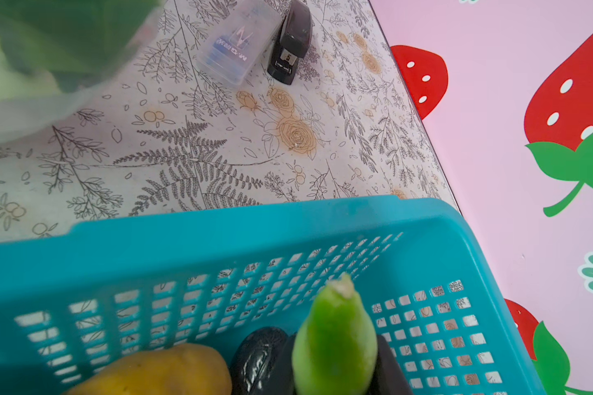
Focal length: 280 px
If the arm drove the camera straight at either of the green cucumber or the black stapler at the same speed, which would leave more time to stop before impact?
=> the black stapler
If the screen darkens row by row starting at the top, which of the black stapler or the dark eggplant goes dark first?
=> the black stapler
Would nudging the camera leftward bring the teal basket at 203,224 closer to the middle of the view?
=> yes
